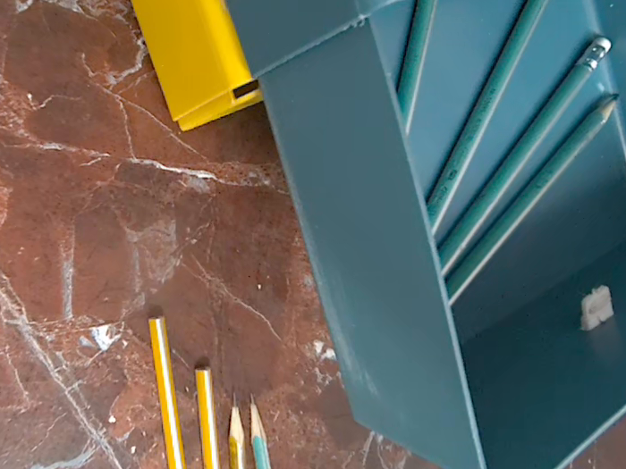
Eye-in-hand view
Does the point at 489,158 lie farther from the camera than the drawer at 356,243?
yes

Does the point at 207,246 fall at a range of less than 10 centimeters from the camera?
no

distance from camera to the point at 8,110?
Close to 22.9 centimeters.

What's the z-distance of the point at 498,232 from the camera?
Depth: 27.2 centimeters.

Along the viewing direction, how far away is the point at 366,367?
21.0 centimeters from the camera.

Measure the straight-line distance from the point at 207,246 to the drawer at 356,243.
It comes to 10.5 centimeters.

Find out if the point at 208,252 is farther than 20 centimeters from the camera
yes

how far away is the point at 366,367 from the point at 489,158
11.1 centimeters

